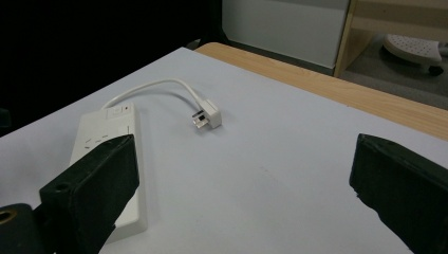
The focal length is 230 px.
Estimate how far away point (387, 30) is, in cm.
111.7
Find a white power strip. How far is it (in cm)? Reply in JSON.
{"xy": [111, 123], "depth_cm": 34.2}
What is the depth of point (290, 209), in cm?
24.0
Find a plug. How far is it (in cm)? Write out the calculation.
Position in the image: (207, 116)
Edges: (207, 100), (207, 123)
Size in pixels = 123 - 100 = 23 px
True size ~ 3.4 cm
Distance from the camera = focal length * true size / size in pixels = 230 * 3.4 / 23 = 34.0 cm
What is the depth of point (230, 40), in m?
1.707
